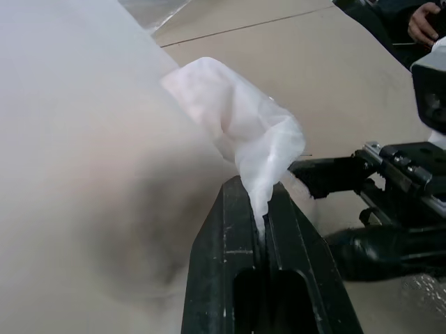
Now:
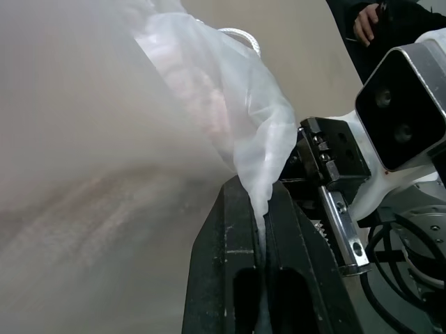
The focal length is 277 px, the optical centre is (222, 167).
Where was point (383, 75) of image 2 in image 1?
moved
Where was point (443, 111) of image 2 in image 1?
out of view
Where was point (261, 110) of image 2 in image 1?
moved
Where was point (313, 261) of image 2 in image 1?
on the gripper
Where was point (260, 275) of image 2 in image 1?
on the gripper
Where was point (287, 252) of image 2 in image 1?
on the gripper
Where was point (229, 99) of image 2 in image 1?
moved
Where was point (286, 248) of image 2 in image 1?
on the gripper
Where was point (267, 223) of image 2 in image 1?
on the gripper
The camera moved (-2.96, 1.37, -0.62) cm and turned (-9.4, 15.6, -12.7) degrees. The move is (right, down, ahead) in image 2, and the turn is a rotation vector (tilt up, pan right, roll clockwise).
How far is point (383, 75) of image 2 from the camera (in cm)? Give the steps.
Match in image 1: it moved, so can't triangulate
Depth ≈ 11.0 cm
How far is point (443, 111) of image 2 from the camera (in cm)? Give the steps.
Match in image 1: out of view, so can't triangulate
Depth ≈ 8.8 cm
